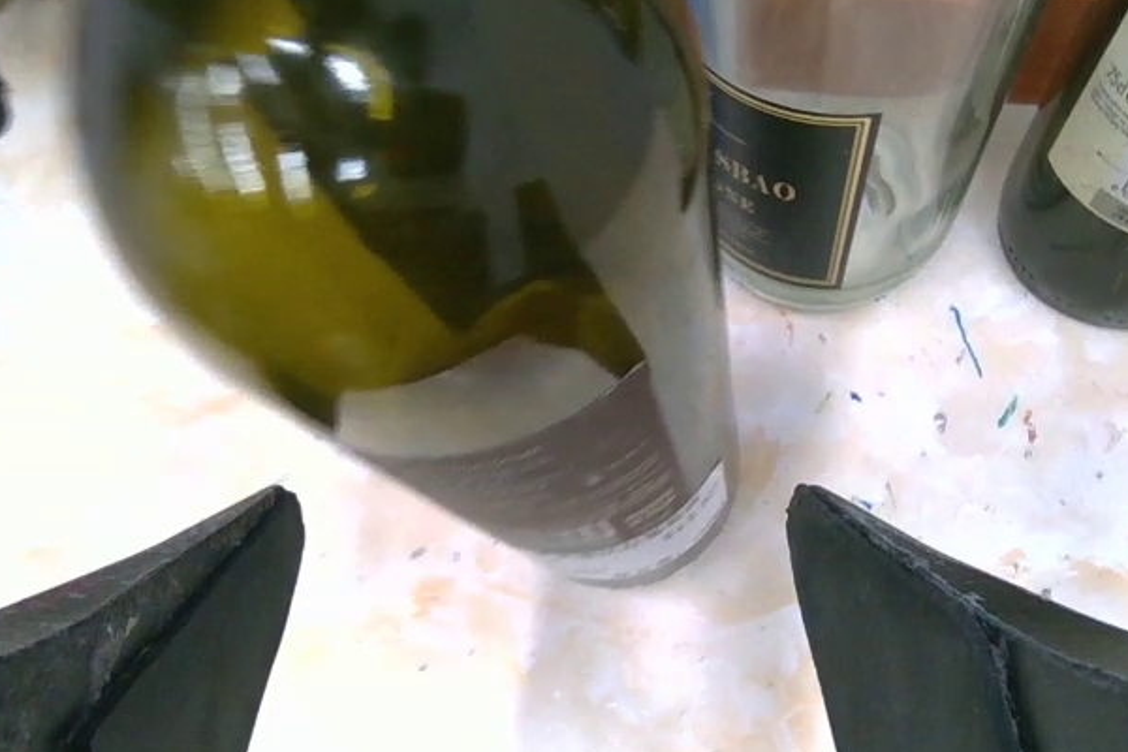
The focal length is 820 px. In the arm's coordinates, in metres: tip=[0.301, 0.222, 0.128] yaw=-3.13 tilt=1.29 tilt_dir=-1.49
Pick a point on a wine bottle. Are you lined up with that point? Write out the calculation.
Wine bottle: pixel (391, 113)
Where the gripper would land if lowered straight down: (544, 503)
Gap right in the picture ≈ 0.010 m (as if seen from straight overhead; perspective puts the point's pixel left of the landing spot)
Gap up in the picture ≈ 0.008 m
Picture right, in the arm's axes = (cos(yaw), sin(yaw)) = (cos(-3.13), sin(-3.13)) = (-1.000, -0.012)
Picture up, in the arm's axes = (-sin(yaw), cos(yaw)) = (0.012, -1.000)
Move = gap right × picture right + gap up × picture up = 0.010 × (-1.000, -0.012) + 0.008 × (0.012, -1.000) = (-0.010, -0.008) m
Goal = tip + move = (0.301, 0.222) + (-0.010, -0.008) = (0.291, 0.214) m
Length of the move = √((-0.010)² + (-0.008)²) = 0.013 m
Lined up (within 0.02 m)? 0.013 < 0.02, so yes
